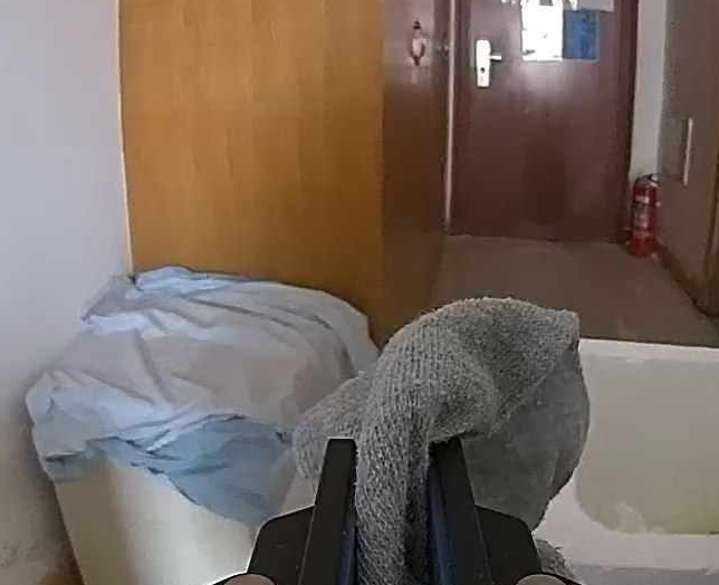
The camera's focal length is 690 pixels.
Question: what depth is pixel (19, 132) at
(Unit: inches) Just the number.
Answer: 42.7

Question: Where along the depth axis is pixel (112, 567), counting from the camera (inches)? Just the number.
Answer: 47.9

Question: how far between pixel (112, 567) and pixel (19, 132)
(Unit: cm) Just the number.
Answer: 83.8

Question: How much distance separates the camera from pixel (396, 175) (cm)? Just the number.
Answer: 161.7

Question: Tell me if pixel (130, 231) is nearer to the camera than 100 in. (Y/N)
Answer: Y

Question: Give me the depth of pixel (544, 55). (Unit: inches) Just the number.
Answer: 138.8

